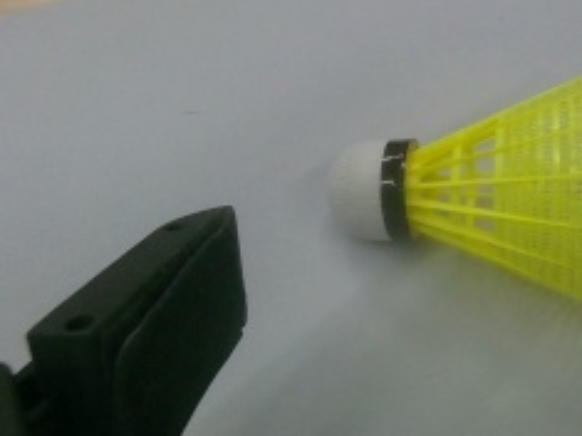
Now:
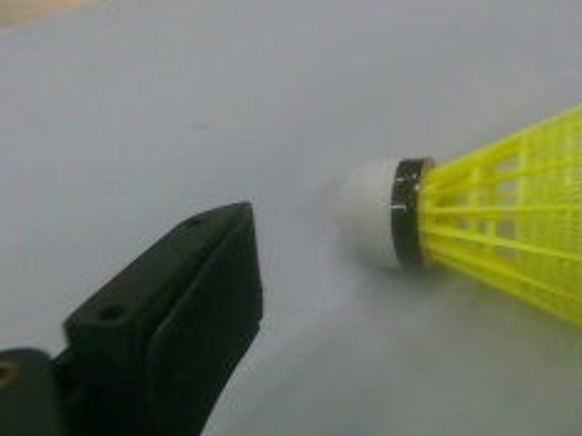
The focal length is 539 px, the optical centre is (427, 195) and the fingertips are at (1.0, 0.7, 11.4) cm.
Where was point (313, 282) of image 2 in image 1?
[307, 256]
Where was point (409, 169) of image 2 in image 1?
[396, 149]
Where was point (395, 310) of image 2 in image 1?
[385, 281]
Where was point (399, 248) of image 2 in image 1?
[388, 222]
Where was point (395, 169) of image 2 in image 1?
[383, 149]
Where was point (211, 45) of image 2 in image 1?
[200, 37]
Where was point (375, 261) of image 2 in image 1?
[365, 234]
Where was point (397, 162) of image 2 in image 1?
[384, 143]
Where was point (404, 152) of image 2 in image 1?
[390, 134]
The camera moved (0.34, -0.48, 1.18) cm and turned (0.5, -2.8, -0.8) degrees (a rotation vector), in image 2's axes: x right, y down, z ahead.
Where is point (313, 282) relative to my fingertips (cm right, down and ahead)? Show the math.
Same point in image 1: (307, 256)
Lens distortion: small
Without the rotation = (307, 256) rotated by (-0.5, 2.8, 0.8) degrees = (333, 259)
Shift in y = 259 − 282 = -23 px
Pixels from centre = 259 − 195 = 64 px
Depth = (focal length × move down − pixels from centre × move ahead) ÷ shift = (539 × (-0.48) − 64 × 1.18) ÷ (-23) = (-258.72 − 75.52) ÷ (-23) = -334.24 ÷ (-23) = 14.5 cm
Right of the camera = (x − centre x) × depth ÷ focal length = (313 − 427) × 14.5 ÷ 539 = -3.1 cm
Down from the camera = (y − centre y) × depth ÷ focal length = (282 − 195) × 14.5 ÷ 539 = 2.3 cm
From the fingertips = (right, down, depth) − fingertips = (-3.1, 2.3, 14.5) − (1.0, 0.7, 11.4) = (-4.1, 1.6, 3.1) cm
Between the fingers? no
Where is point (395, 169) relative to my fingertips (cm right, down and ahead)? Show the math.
Same point in image 1: (383, 149)
Lens distortion: small
Without the rotation = (383, 149) rotated by (-0.5, 2.8, 0.8) degrees = (410, 153)
Shift in y = 153 − 169 = -16 px
Pixels from centre = 153 − 195 = -42 px
Depth = (focal length × move down − pixels from centre × move ahead) ÷ shift = (539 × (-0.48) − (-42) × 1.18) ÷ (-16) = (-258.72 − (-49.56)) ÷ (-16) = -209.16 ÷ (-16) = 13.1 cm
Right of the camera = (x − centre x) × depth ÷ focal length = (395 − 427) × 13.1 ÷ 539 = -0.8 cm
Down from the camera = (y − centre y) × depth ÷ focal length = (169 − 195) × 13.1 ÷ 539 = -0.6 cm
From the fingertips = (right, down, depth) − fingertips = (-0.8, -0.6, 13.1) − (1.0, 0.7, 11.4) = (-1.8, -1.3, 1.7) cm
Between the fingers? no
